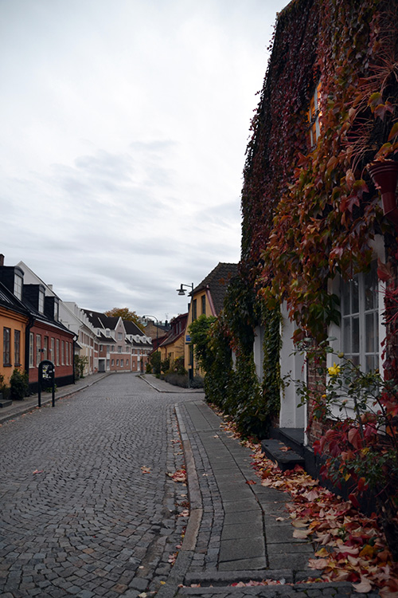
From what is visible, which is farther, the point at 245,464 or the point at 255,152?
the point at 255,152

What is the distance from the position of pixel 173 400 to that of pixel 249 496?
15.0 meters

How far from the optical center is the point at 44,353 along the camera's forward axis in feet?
87.2

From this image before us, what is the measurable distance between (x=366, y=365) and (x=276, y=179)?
468 centimetres

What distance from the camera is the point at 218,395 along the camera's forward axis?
49.2 ft

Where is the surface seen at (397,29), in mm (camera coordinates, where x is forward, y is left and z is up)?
(4488, -1789, 2427)

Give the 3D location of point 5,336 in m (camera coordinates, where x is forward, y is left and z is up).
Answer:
(19.64, 7.64, -1.49)

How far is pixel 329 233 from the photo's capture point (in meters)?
5.02

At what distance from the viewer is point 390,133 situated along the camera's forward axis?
412 centimetres

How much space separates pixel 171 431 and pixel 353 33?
30.0 ft

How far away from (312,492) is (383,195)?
312 cm

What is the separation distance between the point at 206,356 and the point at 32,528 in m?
13.3

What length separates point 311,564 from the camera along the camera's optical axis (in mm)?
3605

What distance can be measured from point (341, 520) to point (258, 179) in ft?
23.6

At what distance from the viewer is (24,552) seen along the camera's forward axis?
422 centimetres

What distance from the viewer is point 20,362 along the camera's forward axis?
21688mm

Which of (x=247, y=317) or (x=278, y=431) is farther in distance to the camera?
(x=247, y=317)

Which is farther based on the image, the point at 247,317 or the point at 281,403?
the point at 247,317

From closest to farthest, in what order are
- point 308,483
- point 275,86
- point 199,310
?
1. point 308,483
2. point 275,86
3. point 199,310

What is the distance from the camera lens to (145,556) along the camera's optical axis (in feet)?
14.0

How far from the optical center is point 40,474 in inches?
278

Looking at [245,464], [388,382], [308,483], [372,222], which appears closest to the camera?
[388,382]

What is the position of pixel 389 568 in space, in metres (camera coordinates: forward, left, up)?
(3.29, -1.26, -1.78)
